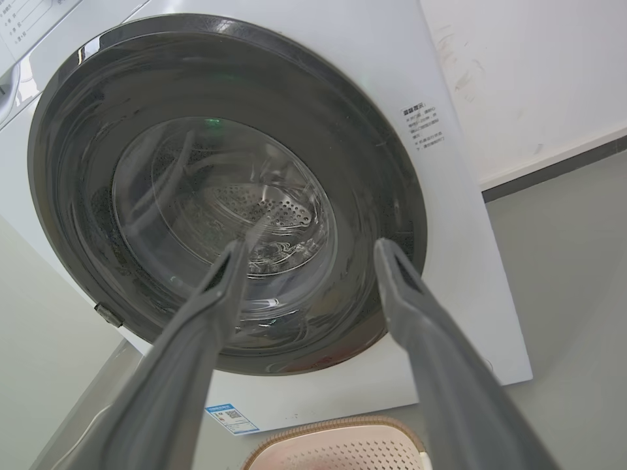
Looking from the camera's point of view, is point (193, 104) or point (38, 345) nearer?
point (193, 104)

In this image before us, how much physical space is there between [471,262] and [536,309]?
0.351 m

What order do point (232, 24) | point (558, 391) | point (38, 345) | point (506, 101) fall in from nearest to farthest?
point (232, 24) < point (558, 391) < point (506, 101) < point (38, 345)

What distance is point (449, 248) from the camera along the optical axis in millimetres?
391

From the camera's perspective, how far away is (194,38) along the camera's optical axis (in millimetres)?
286

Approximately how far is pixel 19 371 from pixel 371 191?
139.3cm

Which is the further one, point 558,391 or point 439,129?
point 558,391

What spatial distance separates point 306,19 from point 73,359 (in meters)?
1.417

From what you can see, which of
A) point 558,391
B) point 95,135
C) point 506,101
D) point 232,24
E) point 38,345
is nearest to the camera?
point 232,24

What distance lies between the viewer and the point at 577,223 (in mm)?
731

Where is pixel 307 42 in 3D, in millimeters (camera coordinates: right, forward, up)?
(-5, 298, 181)

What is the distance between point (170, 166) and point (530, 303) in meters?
0.701

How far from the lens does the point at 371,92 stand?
31.3 centimetres

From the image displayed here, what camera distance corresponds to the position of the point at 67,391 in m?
1.151

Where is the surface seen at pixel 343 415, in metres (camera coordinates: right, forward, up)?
(0.056, 0.614, -0.344)

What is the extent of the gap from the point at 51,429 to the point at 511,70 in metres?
1.833

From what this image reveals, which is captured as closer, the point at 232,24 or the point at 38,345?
the point at 232,24

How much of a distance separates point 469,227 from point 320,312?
218mm

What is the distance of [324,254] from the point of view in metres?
0.435

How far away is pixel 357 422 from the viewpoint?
18.42 inches

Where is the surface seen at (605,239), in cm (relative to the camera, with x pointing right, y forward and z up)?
(60.8, 66.4, -0.9)

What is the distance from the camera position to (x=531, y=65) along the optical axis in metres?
0.743

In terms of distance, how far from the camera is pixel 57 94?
337 millimetres
